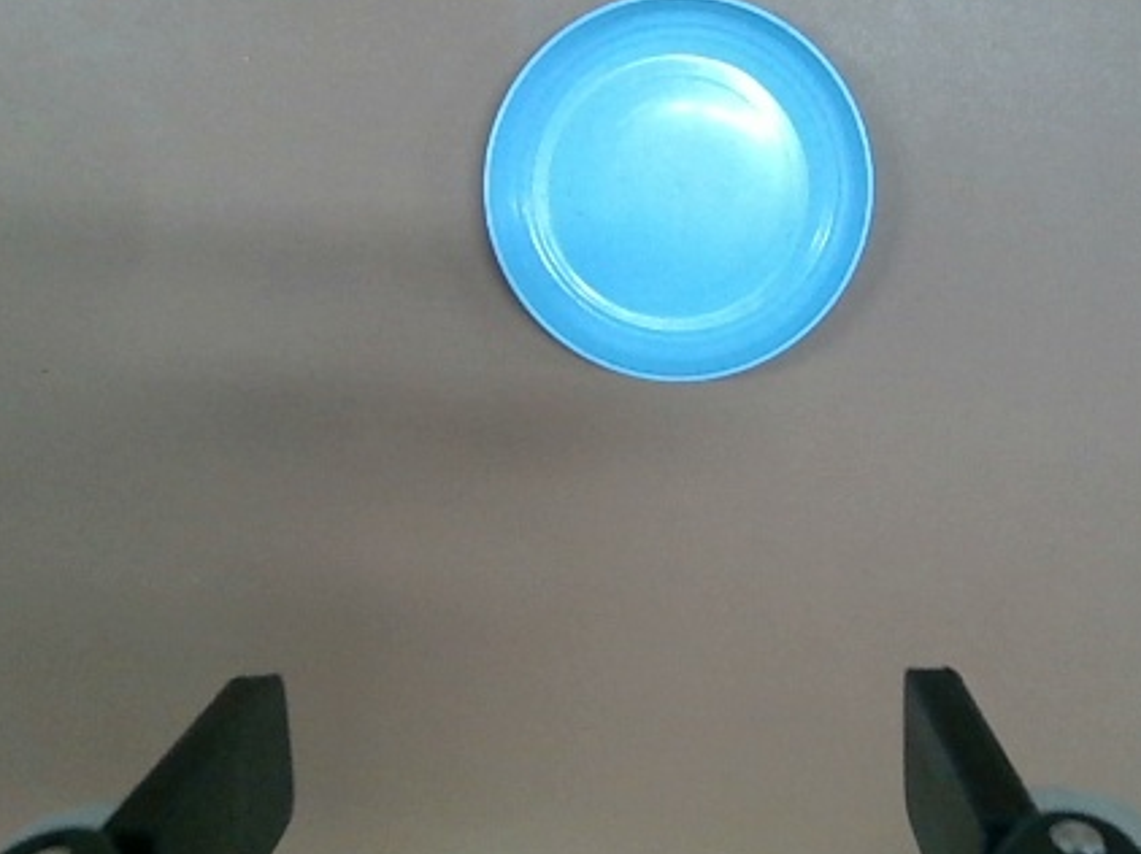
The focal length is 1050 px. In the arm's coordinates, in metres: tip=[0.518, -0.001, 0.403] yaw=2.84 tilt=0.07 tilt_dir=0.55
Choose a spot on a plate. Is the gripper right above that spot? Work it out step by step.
Plate: pixel (682, 182)
Spot straight below the gripper: (672, 296)
Offset right in the picture ≈ 0.007 m
Offset up in the picture ≈ 0.060 m
Picture right, in the arm's axes = (cos(yaw), sin(yaw)) = (cos(2.84), sin(2.84)) = (-0.955, 0.297)
Picture up, in the arm's axes = (-sin(yaw), cos(yaw)) = (-0.297, -0.955)
Move = offset right × picture right + offset up × picture up = 0.007 × (-0.955, 0.297) + 0.060 × (-0.297, -0.955) = (-0.025, -0.055) m
Target = tip + move = (0.518, -0.001) + (-0.025, -0.055) = (0.493, -0.056) m
Length of the move = √((-0.025)² + (-0.055)²) = 0.060 m
Lined up (within 0.02 m)? 0.060 ≥ 0.02, so no
